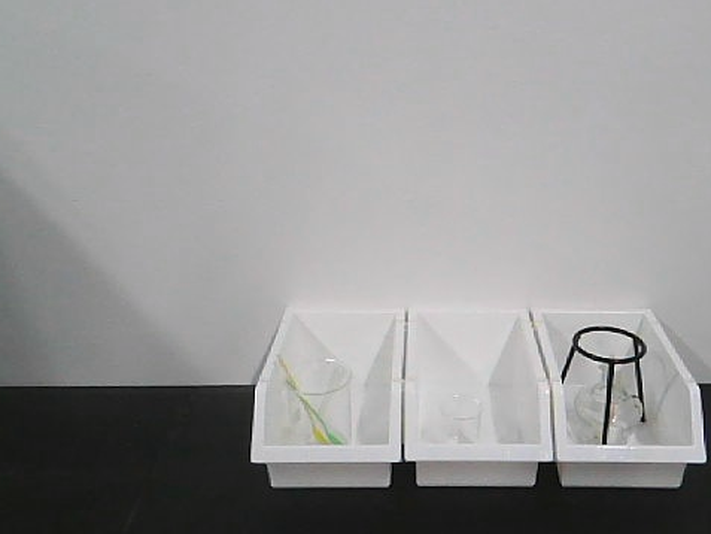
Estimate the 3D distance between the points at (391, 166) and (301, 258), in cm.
16.2
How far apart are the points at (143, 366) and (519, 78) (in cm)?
60.9
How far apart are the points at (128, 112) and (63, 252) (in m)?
0.20
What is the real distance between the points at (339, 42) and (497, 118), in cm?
19.6
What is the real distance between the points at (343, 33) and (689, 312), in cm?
54.9
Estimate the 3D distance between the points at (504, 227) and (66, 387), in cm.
62.0
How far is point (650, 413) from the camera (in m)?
0.90
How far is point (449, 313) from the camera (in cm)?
94.1
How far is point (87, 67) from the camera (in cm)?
81.9
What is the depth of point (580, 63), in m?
0.82
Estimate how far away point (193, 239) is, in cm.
90.0
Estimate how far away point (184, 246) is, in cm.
90.6
